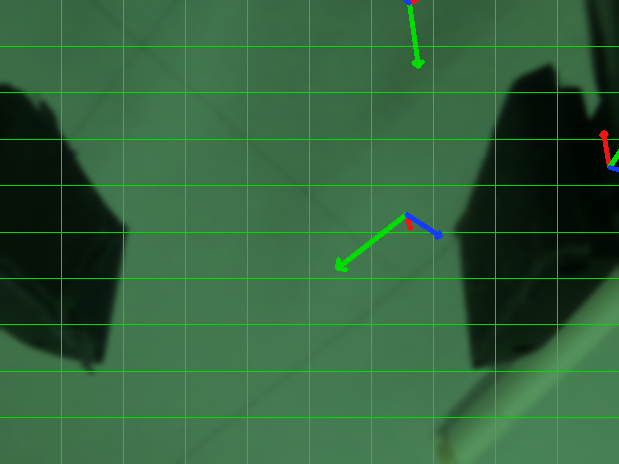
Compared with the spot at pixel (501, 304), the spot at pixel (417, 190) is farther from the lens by 6.6 cm.
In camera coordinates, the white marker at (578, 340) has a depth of 16.5 cm.
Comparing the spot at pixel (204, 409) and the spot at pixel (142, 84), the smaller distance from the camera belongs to the spot at pixel (142, 84).
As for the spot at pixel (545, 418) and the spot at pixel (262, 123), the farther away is the spot at pixel (545, 418).
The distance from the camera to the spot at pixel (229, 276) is 17.5 cm.
